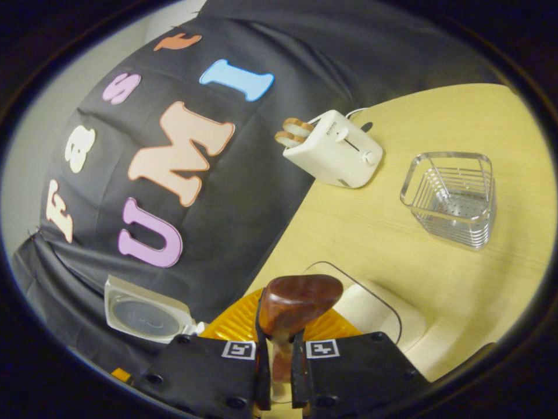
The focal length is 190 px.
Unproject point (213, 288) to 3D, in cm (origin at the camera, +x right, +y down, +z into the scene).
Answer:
(-28.1, 37.8, 68.8)

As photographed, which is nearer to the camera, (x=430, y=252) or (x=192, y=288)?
(x=430, y=252)

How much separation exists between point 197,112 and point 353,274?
735 millimetres

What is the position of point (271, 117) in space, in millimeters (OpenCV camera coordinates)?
(-28, -379, 602)

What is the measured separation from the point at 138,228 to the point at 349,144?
77.3 cm

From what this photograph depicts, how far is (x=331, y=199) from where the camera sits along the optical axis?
1.652 ft

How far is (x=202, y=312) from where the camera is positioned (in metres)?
0.678

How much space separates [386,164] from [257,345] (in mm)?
447

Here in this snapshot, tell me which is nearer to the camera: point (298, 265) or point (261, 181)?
point (298, 265)

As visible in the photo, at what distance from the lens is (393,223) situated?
28.5 cm

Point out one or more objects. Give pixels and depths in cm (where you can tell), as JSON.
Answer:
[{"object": "clear shallow rice tray", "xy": [372, 308]}, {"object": "dark brown wooden spoon", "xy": [298, 302], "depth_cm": 6.3}, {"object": "cream toaster", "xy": [335, 148], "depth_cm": 32.2}, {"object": "clear ribbed chopstick holder", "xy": [451, 201]}]

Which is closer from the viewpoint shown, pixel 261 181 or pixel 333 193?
pixel 333 193

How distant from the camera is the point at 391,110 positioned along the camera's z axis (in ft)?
1.441

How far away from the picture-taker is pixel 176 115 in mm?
531

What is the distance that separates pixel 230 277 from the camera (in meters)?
0.703

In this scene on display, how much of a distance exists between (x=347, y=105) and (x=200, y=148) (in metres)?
0.612

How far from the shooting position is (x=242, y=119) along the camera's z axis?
590 millimetres

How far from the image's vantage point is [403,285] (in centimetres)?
20.2
